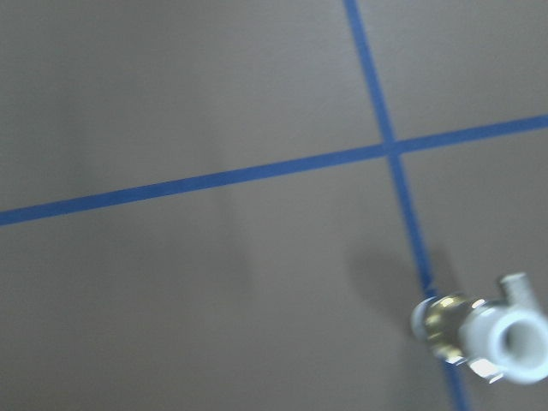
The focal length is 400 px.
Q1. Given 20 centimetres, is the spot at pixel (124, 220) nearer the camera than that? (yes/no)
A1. no

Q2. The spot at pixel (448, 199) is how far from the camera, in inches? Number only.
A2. 11.1

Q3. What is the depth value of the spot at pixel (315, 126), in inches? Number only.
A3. 11.3

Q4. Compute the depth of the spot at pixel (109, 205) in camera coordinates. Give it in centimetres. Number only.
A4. 28.2

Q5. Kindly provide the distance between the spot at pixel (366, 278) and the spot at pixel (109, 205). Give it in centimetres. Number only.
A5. 18.8

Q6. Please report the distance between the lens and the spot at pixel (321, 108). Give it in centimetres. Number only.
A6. 28.9

